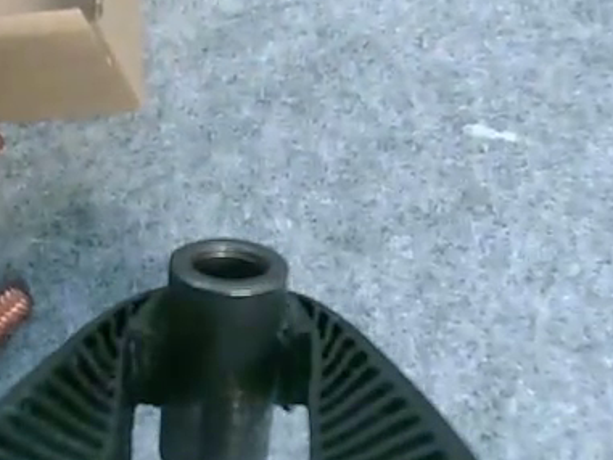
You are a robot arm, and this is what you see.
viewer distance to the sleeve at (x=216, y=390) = 11.5 centimetres
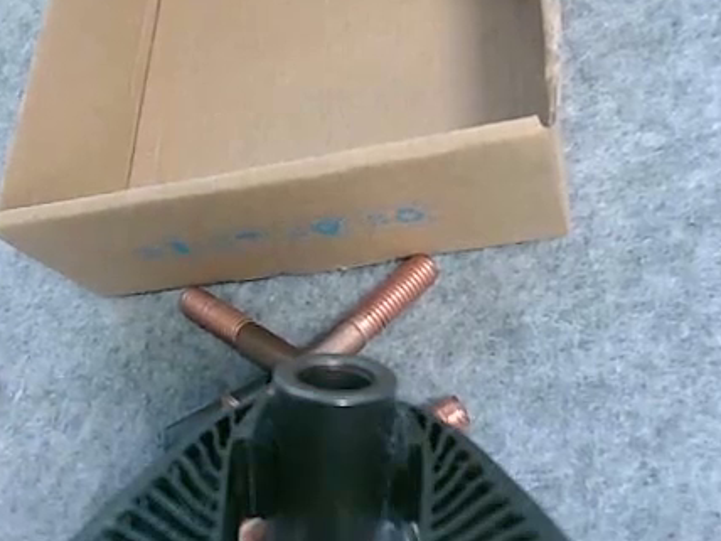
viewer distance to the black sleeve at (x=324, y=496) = 11.5 centimetres
